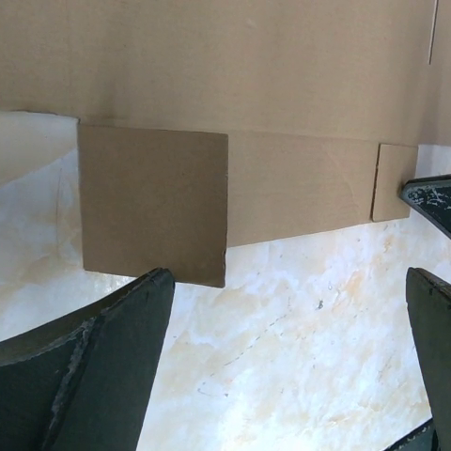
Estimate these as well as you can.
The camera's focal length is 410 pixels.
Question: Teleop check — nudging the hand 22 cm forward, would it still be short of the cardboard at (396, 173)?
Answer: No

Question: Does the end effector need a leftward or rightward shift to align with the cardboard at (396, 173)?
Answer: My answer: right.

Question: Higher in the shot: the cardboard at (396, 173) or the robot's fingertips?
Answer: The cardboard at (396, 173) is higher in the shot.

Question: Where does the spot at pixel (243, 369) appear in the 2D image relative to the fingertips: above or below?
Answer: The spot at pixel (243, 369) appears below the fingertips in the 2D image.

